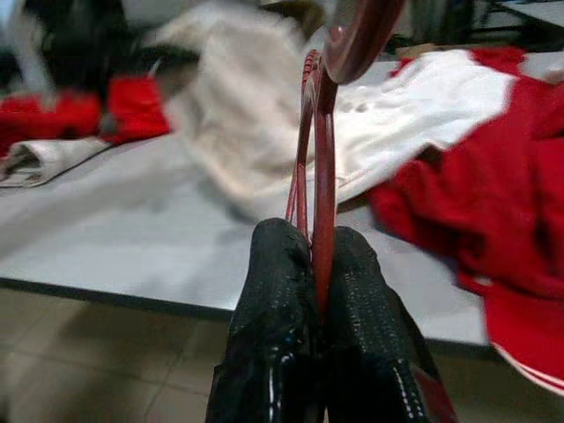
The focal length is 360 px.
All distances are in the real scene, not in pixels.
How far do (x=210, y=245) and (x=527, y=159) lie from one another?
0.260 metres

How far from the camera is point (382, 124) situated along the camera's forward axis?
1.163ft

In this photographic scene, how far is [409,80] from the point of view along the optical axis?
17.27 inches

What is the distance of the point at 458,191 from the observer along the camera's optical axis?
24.1 cm

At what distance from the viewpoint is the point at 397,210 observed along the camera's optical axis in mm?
278

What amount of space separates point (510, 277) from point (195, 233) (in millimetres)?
247

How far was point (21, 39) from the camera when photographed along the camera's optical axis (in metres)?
0.222

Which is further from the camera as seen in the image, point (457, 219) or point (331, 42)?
point (457, 219)

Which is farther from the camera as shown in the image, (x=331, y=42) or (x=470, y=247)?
(x=470, y=247)

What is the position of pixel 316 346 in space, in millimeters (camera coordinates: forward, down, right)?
(58, 23, 6)

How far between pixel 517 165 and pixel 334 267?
24.8 centimetres

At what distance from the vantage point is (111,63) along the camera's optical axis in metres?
0.255

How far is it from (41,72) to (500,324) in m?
0.334

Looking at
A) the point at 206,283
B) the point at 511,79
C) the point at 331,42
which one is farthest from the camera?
the point at 511,79

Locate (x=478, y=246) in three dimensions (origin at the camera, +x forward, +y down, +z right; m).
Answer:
(0.223, 0.024, 0.125)

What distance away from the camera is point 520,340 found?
0.202m

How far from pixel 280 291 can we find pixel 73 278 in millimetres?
296

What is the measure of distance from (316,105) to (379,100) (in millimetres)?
363

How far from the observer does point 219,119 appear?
290 millimetres

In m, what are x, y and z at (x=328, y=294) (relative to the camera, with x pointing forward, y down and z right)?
(0.068, 0.016, 0.009)

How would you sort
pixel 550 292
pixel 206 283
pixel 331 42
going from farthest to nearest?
pixel 206 283, pixel 550 292, pixel 331 42

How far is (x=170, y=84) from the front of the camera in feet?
0.925

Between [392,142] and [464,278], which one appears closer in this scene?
[464,278]
